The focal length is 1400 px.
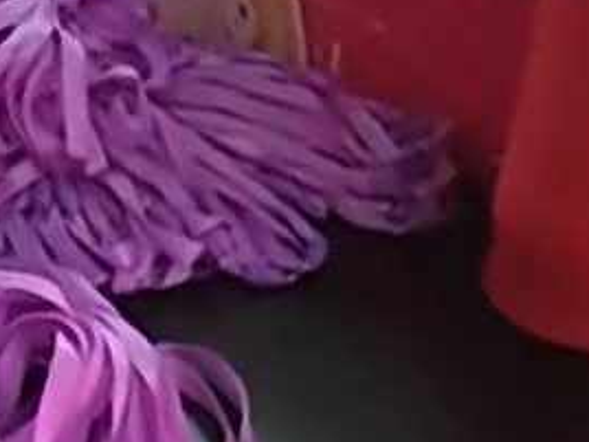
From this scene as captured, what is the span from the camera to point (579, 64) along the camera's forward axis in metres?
0.511

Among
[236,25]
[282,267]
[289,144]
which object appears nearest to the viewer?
[282,267]

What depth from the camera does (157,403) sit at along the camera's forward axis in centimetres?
46.6

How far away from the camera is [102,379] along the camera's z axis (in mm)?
457

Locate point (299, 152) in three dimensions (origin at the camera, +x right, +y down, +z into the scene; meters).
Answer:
(0.002, -0.030, 0.632)

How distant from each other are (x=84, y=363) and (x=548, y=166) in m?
0.186

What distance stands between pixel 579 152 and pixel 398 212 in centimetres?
12.2

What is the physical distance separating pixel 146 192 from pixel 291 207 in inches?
2.75

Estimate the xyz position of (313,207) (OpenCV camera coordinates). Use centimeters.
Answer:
(0.8, -0.6, 62.0)

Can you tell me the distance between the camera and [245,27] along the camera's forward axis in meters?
0.741

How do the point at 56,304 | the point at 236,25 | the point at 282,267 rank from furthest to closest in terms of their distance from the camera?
the point at 236,25, the point at 282,267, the point at 56,304

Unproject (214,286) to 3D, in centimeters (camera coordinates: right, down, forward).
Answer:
(-3.3, 2.7, 58.2)

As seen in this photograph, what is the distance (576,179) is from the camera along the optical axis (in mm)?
520

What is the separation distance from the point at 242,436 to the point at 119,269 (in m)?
0.096

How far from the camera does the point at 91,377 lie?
1.491 feet

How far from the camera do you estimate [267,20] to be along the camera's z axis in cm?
73.3

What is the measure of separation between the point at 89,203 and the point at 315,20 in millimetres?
189

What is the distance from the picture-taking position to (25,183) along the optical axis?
1.913 ft

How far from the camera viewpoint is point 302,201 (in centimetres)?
61.9

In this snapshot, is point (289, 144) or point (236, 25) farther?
point (236, 25)

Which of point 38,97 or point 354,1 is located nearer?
point 38,97

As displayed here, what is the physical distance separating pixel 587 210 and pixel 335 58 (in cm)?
22.1
